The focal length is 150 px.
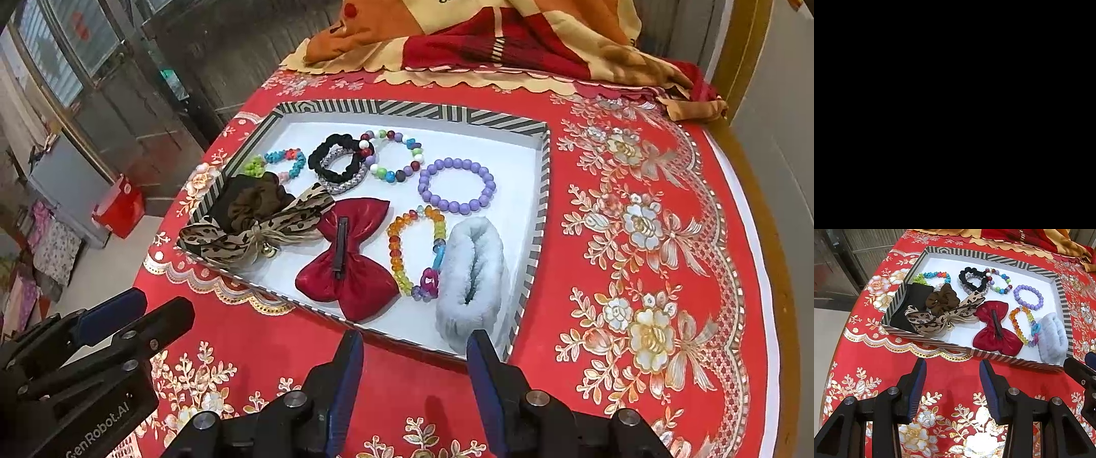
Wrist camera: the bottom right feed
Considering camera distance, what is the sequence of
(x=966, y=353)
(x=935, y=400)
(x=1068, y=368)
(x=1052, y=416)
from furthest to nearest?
(x=966, y=353) > (x=935, y=400) > (x=1068, y=368) > (x=1052, y=416)

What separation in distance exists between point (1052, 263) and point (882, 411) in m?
0.521

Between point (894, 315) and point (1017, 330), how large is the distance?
212 millimetres

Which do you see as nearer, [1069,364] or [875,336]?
[1069,364]

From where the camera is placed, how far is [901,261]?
338 mm

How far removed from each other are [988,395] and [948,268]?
30.5 cm

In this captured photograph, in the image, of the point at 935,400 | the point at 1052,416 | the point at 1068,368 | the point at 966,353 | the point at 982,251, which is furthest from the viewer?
the point at 982,251

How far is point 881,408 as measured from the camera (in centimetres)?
6.6

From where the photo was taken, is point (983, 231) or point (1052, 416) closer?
point (1052, 416)

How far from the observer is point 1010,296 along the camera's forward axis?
0.286 metres

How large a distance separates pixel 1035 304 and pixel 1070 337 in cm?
10.4

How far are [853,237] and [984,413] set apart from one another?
116.5 centimetres

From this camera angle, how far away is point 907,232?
0.389 metres

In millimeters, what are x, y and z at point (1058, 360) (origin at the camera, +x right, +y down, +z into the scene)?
(169, 33, 204)

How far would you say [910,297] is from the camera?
0.244 m

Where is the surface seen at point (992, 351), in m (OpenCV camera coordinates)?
(0.060, 0.014, 0.235)

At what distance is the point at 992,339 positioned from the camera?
0.775ft

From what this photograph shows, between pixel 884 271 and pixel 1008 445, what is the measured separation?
0.396m

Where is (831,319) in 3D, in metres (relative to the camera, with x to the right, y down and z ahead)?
(-1.358, -0.218, 1.232)

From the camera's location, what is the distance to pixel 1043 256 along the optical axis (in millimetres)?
350

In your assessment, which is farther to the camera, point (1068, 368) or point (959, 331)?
point (959, 331)

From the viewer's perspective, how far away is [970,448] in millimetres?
188

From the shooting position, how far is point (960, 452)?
0.185 metres
